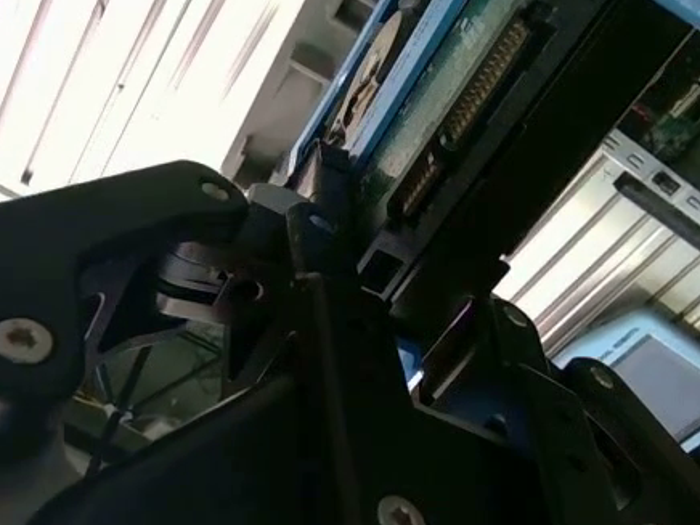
(1) So how far away from us is the disk seen at (476, 60) in this picture (inches)? Spell it out.
Solution: five inches
(2) Depth-wise, the spot at pixel (40, 451) or the spot at pixel (516, 376): which comes first?
Solution: the spot at pixel (40, 451)
(3) How far is the disk seen at (476, 60) to the spot at pixel (366, 297) (inches)? Spell it out.
Solution: two inches
